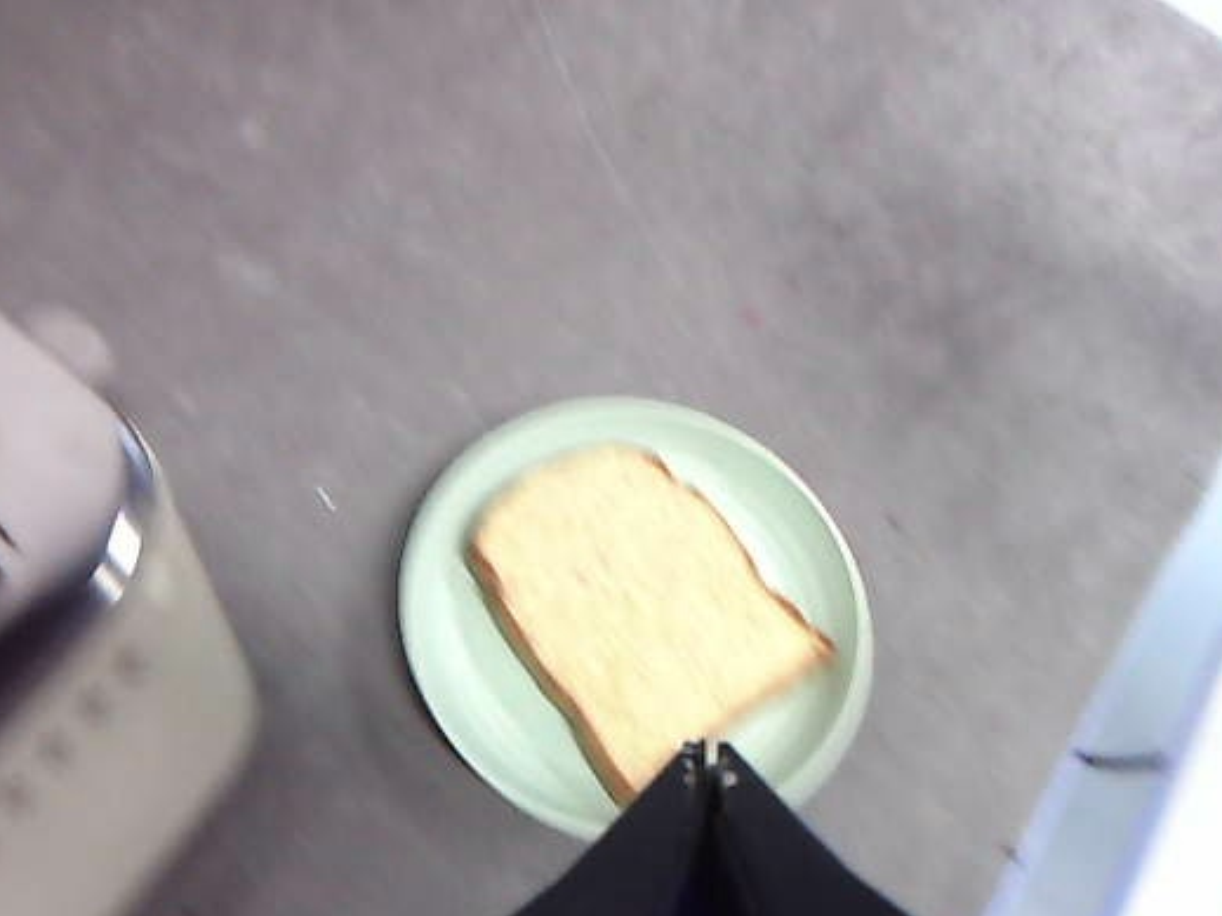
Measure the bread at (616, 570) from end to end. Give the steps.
True size ≈ 14.4 cm
Edges: (544, 467), (727, 727)
Apparent size = √((727 - 544)² + (727 - 467)²) = 318 px
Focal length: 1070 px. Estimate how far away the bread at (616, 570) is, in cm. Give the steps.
Distance from the camera = focal length × true size / apparent size = 1070 × 14.4 / 318 = 48.5 cm
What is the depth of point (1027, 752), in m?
0.491
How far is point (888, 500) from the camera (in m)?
0.535
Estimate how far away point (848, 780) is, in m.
0.467
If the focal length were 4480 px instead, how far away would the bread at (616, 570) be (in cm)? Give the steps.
Distance from the camera = focal length × true size / apparent size = 4480 × 14.4 / 318 = 202.9 cm
